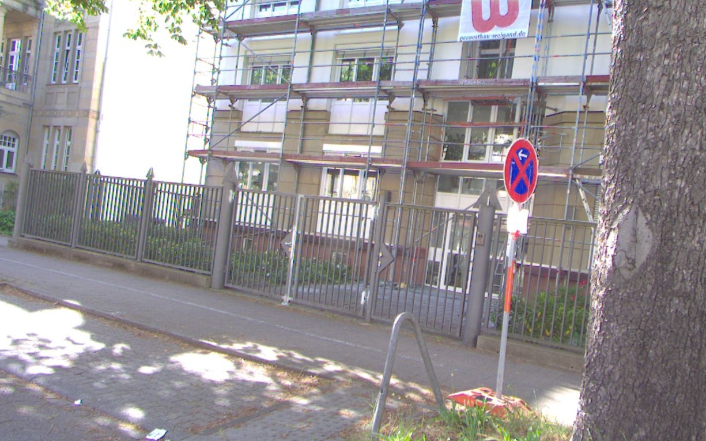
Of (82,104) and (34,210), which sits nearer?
(34,210)

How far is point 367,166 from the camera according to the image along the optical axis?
605 inches

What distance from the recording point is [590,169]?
13.1 metres

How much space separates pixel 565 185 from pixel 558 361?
694 centimetres

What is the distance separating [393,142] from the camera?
53.5 ft

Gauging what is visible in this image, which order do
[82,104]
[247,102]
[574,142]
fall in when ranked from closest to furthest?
[574,142]
[247,102]
[82,104]

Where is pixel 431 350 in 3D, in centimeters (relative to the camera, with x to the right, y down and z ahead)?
(111, 174, 779)

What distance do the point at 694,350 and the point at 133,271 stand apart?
11758mm

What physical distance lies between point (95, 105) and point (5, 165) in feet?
18.2

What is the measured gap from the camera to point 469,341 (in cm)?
822

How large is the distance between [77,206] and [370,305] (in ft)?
25.5

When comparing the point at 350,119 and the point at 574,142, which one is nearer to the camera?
the point at 574,142

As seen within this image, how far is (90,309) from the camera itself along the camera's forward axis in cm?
835

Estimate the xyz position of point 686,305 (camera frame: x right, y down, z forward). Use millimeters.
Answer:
(1844, 451, 2974)

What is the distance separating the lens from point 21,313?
8.13 metres

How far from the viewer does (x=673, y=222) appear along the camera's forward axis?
3023 mm

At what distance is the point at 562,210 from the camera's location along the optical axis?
1340 cm

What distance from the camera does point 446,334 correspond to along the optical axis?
8.56 metres

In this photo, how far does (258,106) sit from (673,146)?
1765 centimetres

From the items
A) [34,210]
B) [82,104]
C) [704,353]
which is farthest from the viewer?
[82,104]

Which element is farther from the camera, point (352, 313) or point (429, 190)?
point (429, 190)

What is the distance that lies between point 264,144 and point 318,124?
2.20 metres

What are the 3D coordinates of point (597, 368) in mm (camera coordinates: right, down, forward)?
(3220, 1876, 7151)
